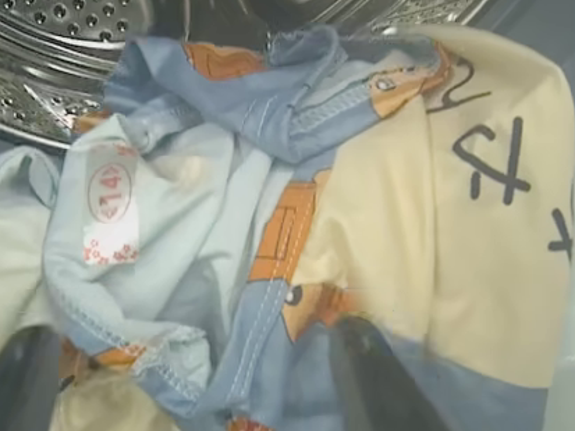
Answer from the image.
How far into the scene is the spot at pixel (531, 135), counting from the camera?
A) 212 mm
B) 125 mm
A) 212 mm
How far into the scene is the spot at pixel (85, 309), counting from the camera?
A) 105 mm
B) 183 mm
B) 183 mm
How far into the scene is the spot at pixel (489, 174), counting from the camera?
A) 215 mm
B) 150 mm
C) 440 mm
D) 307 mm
A) 215 mm
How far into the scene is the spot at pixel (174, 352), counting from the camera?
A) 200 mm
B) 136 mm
A) 200 mm
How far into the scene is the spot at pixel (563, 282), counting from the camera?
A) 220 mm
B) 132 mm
A) 220 mm
